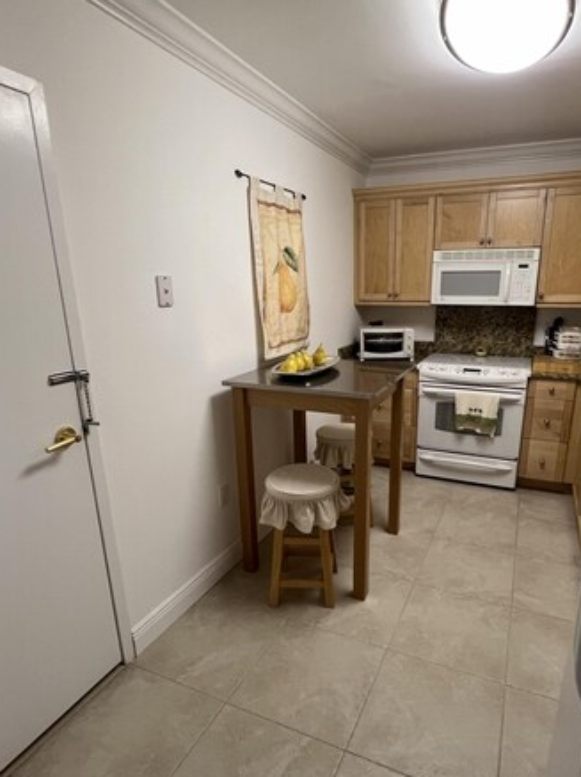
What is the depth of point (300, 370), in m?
2.248
